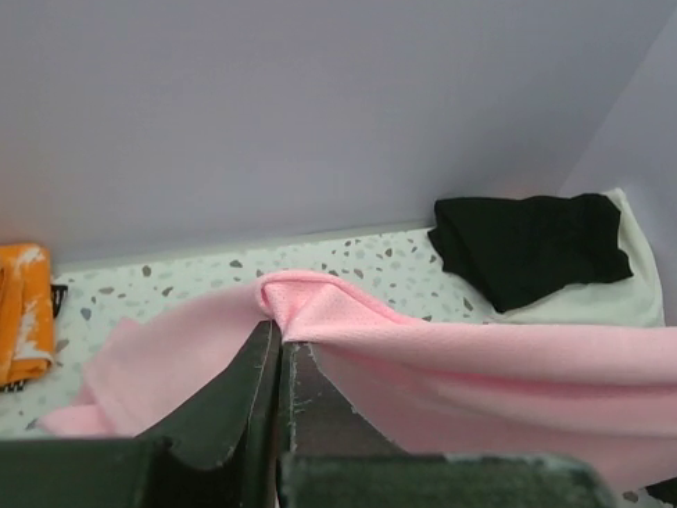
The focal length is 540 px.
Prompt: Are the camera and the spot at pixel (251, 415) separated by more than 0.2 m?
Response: nope

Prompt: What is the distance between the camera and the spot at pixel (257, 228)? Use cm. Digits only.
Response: 85.3

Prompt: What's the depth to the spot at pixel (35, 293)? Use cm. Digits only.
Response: 66.4

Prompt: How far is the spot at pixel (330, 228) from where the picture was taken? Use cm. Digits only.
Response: 91.4

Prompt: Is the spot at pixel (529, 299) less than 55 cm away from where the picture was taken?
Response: nope

